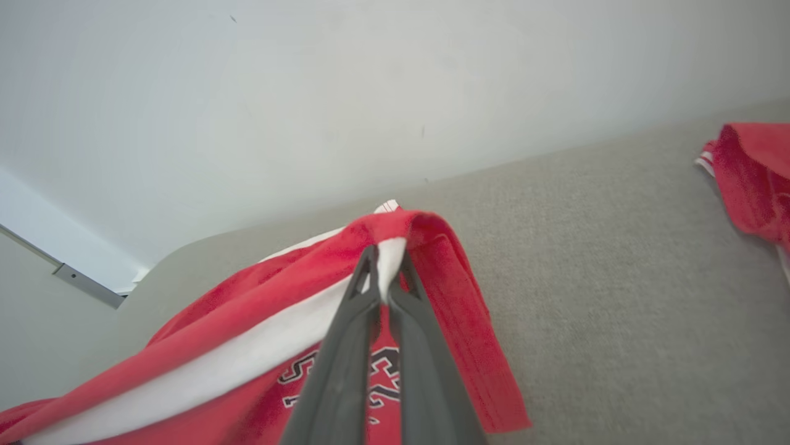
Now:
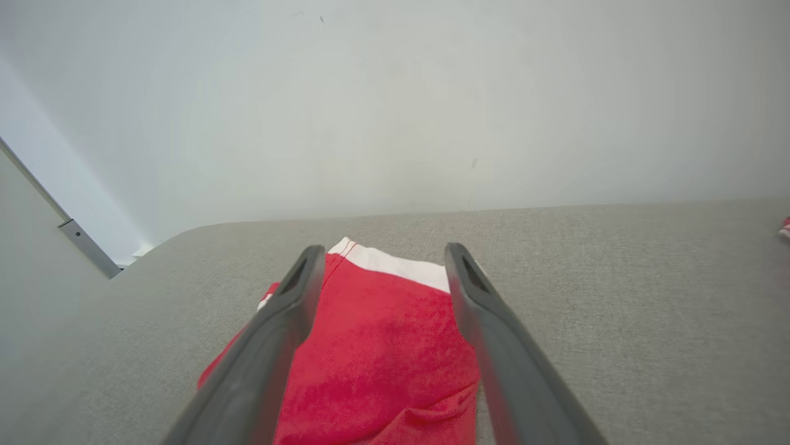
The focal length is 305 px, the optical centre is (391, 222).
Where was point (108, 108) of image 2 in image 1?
[59, 149]
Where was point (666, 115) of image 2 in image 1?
[597, 49]
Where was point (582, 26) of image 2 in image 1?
out of view
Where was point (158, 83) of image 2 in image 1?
[97, 115]
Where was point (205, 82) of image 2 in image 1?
[141, 105]
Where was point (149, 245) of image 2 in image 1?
[145, 268]
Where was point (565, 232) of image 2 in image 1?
[500, 196]
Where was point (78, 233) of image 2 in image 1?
[73, 275]
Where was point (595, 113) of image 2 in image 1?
[527, 60]
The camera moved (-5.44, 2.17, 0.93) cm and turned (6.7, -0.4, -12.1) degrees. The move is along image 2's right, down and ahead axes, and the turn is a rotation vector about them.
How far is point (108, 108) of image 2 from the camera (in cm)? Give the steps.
In image 1: (59, 149)
Lens distortion: too large to triangulate
Depth ≈ 68.8 cm
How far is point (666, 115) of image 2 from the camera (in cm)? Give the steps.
In image 1: (597, 49)
Lens distortion: too large to triangulate
Depth ≈ 34.8 cm
